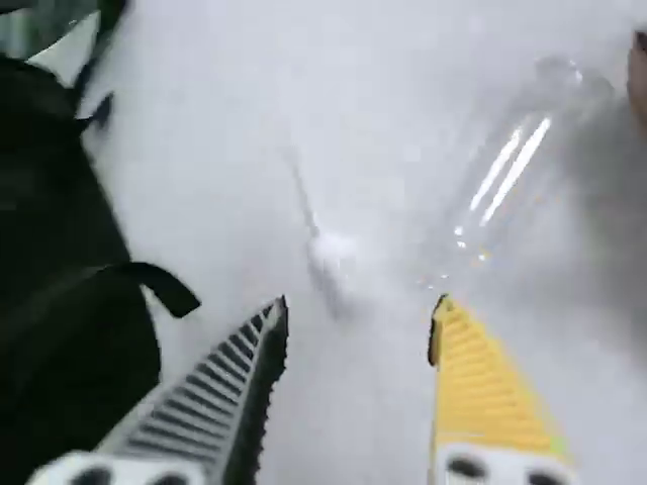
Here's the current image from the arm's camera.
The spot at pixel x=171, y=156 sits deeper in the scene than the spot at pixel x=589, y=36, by 131 millimetres.
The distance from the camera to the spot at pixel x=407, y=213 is 243 millimetres.
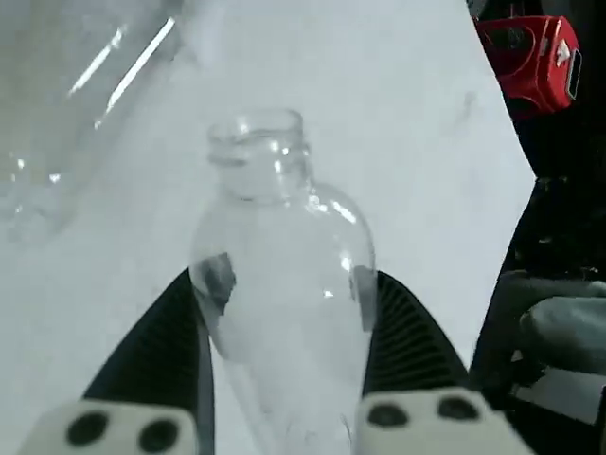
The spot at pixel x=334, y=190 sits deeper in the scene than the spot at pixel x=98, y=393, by 247 millimetres.
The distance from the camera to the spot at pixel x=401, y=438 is 56 millimetres.
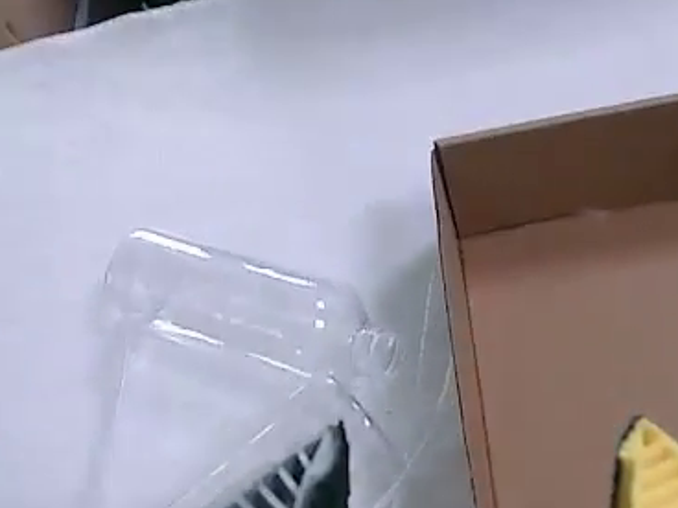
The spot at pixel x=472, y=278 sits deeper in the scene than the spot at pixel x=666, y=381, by 41 millimetres.
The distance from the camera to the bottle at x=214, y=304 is 329 millimetres.
